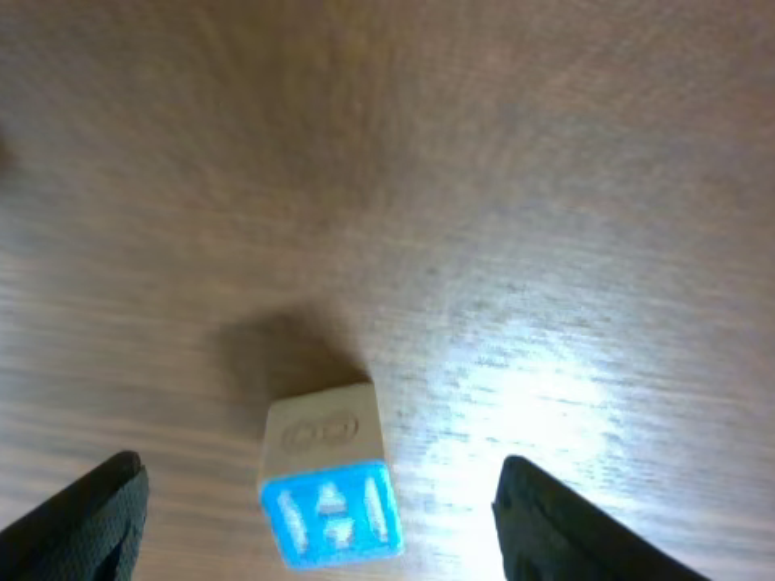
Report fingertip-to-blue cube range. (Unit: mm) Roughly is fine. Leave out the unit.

31

